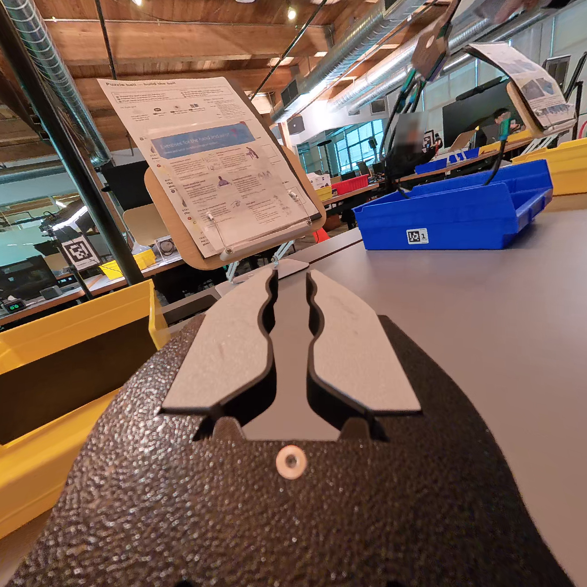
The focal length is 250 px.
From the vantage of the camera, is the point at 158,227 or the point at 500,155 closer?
the point at 500,155

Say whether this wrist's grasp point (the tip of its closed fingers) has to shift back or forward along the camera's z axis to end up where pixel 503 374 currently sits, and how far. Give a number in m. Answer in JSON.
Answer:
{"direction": "forward", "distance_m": 0.046}

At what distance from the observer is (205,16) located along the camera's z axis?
3.487 metres

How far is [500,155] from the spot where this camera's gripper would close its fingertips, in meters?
0.551

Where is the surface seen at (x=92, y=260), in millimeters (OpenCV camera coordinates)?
(-1783, -288, 2181)

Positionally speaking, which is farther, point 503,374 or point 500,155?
point 500,155

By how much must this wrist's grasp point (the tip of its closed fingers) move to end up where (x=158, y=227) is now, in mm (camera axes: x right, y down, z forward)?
(-859, -413, 1425)

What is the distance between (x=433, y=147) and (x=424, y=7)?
2.982 metres

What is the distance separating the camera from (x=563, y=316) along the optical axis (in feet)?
0.742

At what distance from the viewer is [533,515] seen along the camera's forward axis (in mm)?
117

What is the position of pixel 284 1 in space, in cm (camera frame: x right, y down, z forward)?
(-13.6, -427.1, 360.1)

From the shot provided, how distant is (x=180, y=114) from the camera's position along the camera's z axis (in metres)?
0.529

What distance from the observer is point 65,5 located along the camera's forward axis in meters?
2.776

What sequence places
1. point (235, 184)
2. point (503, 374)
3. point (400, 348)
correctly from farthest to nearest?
point (235, 184)
point (503, 374)
point (400, 348)

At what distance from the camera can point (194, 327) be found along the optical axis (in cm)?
8.7

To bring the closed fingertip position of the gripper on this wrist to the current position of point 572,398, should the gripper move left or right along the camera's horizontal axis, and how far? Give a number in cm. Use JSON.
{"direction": "right", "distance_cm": 18.1}

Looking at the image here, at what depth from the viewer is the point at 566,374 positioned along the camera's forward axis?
0.176m

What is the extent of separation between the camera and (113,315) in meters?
0.407

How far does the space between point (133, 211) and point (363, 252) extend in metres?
1.463

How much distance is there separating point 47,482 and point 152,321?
0.124 metres

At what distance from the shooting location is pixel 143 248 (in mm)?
1770

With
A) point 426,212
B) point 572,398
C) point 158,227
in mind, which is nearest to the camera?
point 572,398

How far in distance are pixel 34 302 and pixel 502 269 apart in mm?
2076

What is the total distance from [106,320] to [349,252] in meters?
0.522

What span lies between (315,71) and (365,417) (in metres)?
5.929

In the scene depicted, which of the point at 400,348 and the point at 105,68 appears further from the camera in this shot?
the point at 105,68

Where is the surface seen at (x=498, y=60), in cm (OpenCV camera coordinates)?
(76.5, -86.9, 91.8)
